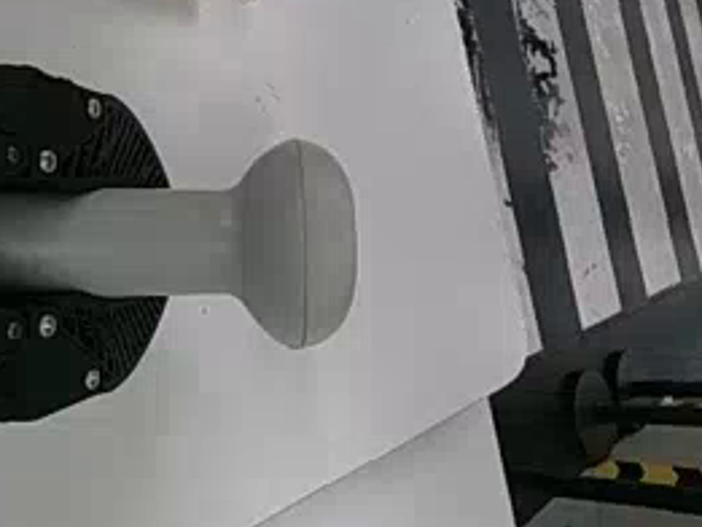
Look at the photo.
Query: The surface at (681, 203) is further than the surface at (636, 186) by how much? Roughly is fine. Don't use digits.
Result: forty-eight centimetres
Query: Find the depth of the surface at (482, 57). Roughly is fine. Don't use digits.
Result: two hundred one centimetres
Query: Distance of the surface at (367, 65) from the lens? Roughly is fine. Don't use digits.
Result: thirty-nine centimetres
Query: Given the surface at (550, 76) and the surface at (30, 30), return the one farther from the camera.
Result: the surface at (550, 76)
